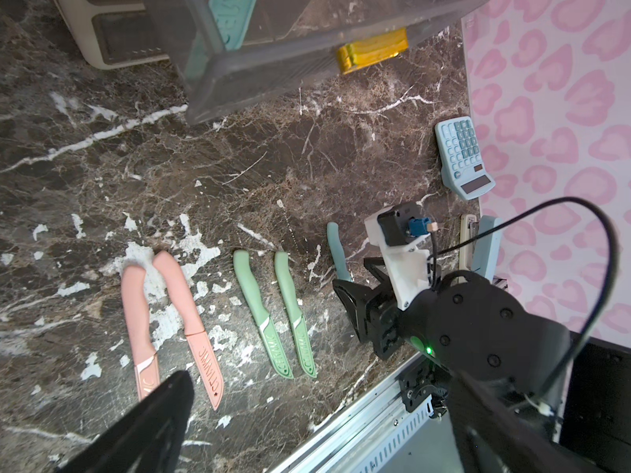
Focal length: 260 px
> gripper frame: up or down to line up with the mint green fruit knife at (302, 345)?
down
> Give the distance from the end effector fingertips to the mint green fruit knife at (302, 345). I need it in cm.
26.6 centimeters
